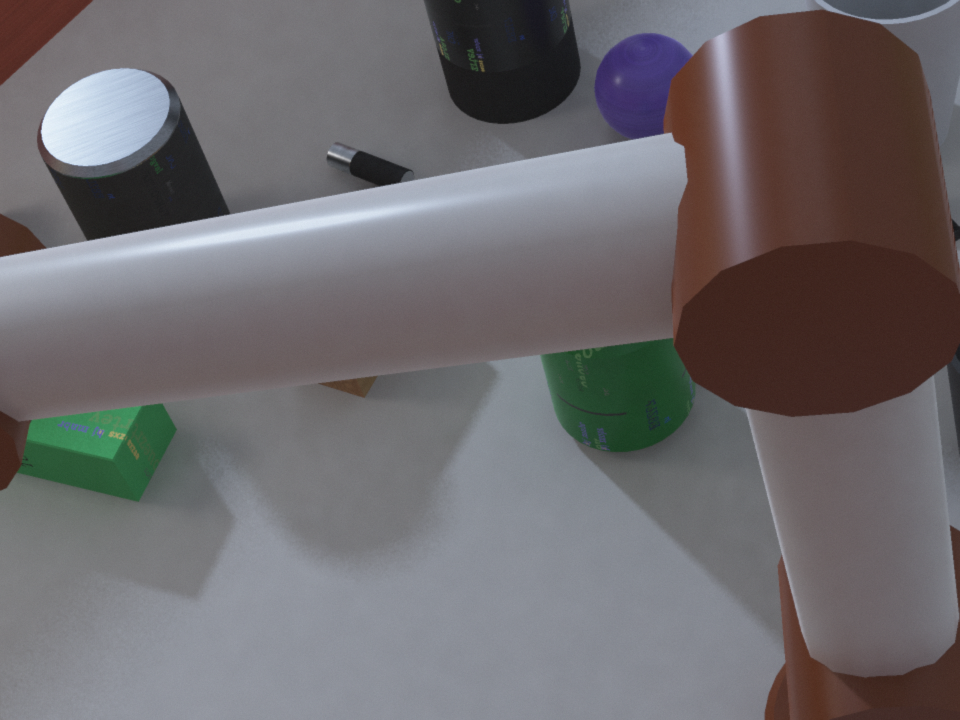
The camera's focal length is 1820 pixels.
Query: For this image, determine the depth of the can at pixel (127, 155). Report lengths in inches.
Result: 34.7 inches
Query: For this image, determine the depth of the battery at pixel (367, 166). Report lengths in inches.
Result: 38.7 inches
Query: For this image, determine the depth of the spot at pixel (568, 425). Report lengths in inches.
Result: 33.7 inches
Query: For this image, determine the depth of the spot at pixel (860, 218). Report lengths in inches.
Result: 17.0 inches
